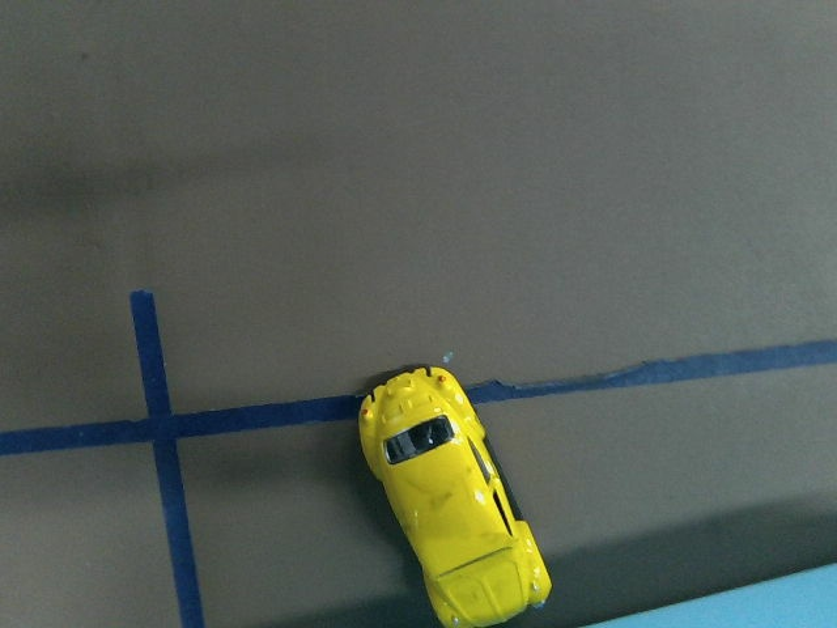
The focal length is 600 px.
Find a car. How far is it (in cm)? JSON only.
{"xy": [425, 448], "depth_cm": 22.2}
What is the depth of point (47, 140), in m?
0.239
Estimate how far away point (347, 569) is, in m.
0.251
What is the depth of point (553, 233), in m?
0.241
